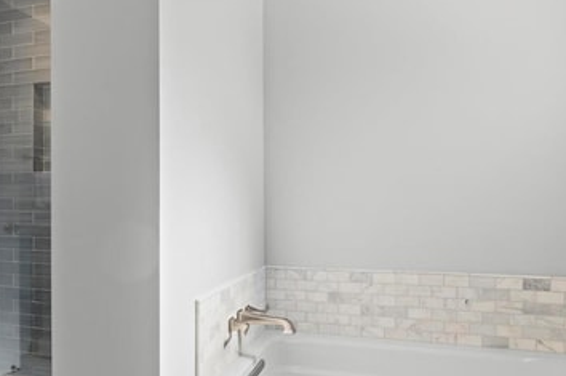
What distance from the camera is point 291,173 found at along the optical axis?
2.53 metres

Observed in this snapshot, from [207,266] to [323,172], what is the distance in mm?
914

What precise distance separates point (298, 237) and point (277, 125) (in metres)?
0.58

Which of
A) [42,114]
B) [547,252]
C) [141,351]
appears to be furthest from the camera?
[547,252]

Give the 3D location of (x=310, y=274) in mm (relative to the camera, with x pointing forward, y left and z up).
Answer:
(2476, -134, -433)

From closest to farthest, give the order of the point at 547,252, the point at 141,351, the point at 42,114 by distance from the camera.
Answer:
the point at 141,351 → the point at 42,114 → the point at 547,252

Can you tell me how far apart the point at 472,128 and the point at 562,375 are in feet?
3.60

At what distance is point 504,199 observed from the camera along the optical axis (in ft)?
7.45

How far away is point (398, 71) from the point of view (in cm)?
240

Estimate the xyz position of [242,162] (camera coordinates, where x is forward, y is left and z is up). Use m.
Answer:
(2.20, 0.19, 0.11)

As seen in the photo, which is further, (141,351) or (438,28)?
(438,28)

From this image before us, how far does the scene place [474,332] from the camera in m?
2.27

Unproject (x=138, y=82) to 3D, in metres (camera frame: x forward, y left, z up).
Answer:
(1.45, 0.43, 0.31)

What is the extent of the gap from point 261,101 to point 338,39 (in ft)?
1.57

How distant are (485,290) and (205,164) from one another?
1385 mm

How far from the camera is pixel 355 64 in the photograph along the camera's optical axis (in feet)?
8.04

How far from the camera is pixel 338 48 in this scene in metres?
2.47

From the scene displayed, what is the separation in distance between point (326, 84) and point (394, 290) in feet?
3.44

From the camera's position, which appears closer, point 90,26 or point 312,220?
point 90,26

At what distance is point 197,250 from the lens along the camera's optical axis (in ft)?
5.60

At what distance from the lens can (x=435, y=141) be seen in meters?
2.35

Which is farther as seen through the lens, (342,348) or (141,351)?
(342,348)

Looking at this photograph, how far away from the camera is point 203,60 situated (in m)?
1.81
